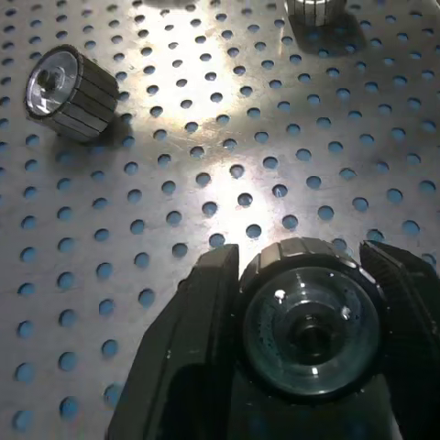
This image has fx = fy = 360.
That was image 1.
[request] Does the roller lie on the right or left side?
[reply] left
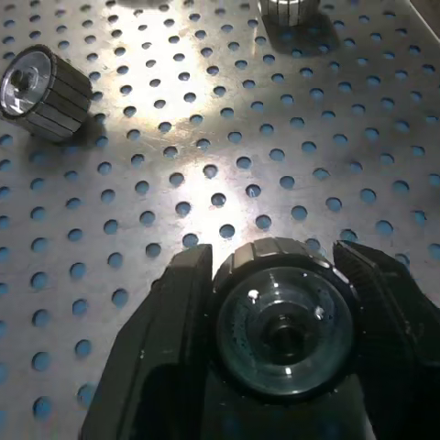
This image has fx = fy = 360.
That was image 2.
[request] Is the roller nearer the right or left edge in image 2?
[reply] left
